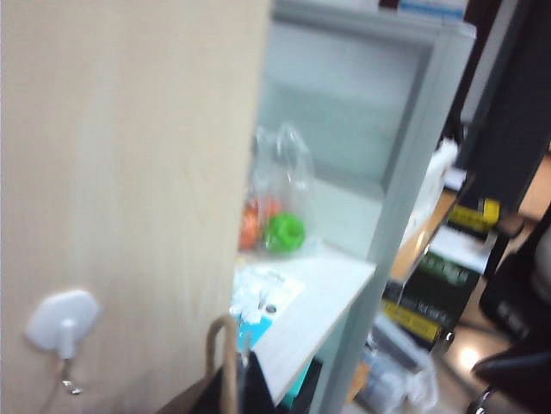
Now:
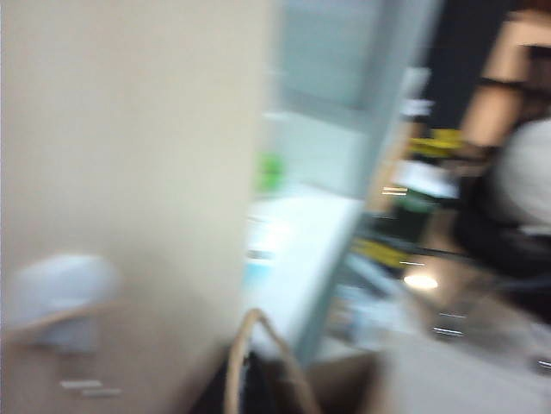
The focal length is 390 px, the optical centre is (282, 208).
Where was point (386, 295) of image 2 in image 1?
[420, 368]
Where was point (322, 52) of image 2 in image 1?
[347, 131]
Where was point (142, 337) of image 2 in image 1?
[125, 360]
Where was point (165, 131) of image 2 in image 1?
[151, 213]
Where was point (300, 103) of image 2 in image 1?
[327, 173]
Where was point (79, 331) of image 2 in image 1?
[75, 345]
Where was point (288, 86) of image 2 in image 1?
[317, 158]
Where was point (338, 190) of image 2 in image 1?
[360, 255]
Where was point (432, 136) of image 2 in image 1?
[475, 208]
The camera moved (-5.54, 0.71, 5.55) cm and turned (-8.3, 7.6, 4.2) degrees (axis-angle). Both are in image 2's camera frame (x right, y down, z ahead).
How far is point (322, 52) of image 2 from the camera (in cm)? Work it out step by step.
Same point in image 1: (347, 131)
Lens distortion: small
Without the rotation = (347, 131) rotated by (8.3, -7.6, -4.2) degrees = (288, 69)
Parallax in x = 288 - 322 = -34 px
Pixels from centre = 288 - 282 = 6 px
Depth = (focal length × move right - pixels from centre × move ahead) / parallax = (390 × (-5.54) - 6 × 5.55) / (-34) = (-2160.6 - 33.3) / (-34) = -2193.9 / (-34) = 64.5 cm
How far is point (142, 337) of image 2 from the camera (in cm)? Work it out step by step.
Same point in image 1: (125, 360)
Lens distortion: small
Without the rotation = (125, 360) rotated by (8.3, -7.6, -4.2) degrees = (81, 318)
Parallax in x = 81 - 142 = -61 px
Pixels from centre = 81 - 282 = -201 px
Depth = (focal length × move right - pixels from centre × move ahead) / parallax = (390 × (-5.54) - (-201) × 5.55) / (-61) = (-2160.6 - (-1115.55)) / (-61) = -1045.05 / (-61) = 17.1 cm
